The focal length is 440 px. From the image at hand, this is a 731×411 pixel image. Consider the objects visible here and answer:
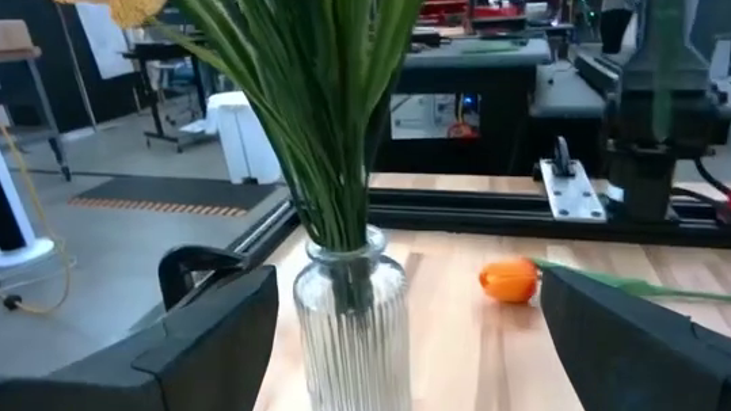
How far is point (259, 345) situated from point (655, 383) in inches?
2.86

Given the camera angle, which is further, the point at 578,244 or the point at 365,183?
the point at 578,244

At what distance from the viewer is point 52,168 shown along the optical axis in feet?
12.05

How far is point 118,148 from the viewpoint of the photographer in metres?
4.26

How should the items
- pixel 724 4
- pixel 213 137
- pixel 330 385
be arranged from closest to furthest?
pixel 330 385 < pixel 724 4 < pixel 213 137

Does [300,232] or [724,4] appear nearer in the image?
[300,232]

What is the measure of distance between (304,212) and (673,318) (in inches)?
5.12

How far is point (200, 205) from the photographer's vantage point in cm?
284.7

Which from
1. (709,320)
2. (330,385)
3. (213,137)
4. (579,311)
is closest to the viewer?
(579,311)

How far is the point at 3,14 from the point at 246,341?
5.04m

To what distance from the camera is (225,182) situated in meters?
3.19

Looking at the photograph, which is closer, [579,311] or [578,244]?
[579,311]

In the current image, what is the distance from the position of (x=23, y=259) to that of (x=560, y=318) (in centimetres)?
279.8

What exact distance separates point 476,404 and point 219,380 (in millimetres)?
231

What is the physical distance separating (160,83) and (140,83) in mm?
621

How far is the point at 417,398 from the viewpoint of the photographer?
0.27 m

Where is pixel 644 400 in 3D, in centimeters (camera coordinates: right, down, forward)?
(4.6, 3.2, 7.1)

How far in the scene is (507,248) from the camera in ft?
1.42

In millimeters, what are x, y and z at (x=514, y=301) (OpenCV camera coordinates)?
(120, 77, 351)

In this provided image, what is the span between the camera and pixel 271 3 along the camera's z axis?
0.406 feet

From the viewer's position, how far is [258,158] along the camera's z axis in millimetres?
3080

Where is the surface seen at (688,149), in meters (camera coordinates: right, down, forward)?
(0.289, -0.050, 0.385)

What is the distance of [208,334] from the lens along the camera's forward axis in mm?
71
